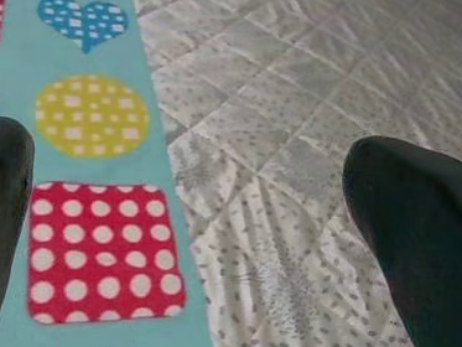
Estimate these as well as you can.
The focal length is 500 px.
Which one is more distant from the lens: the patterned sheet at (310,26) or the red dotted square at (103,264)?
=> patterned sheet
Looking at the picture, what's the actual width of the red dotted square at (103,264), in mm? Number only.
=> 131
